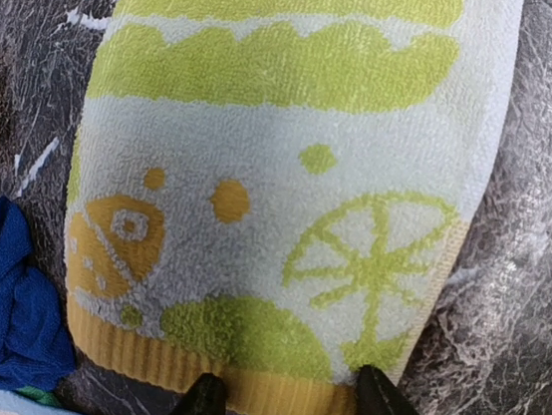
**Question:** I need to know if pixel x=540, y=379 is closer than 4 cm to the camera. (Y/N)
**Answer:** N

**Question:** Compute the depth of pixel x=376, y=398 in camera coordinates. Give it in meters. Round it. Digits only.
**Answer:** 0.07

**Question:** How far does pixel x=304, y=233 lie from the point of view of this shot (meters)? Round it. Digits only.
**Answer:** 0.09

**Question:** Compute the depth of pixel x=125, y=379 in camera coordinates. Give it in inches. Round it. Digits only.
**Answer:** 5

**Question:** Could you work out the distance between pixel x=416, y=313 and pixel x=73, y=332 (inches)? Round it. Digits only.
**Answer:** 5

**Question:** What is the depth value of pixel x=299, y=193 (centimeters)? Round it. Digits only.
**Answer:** 9

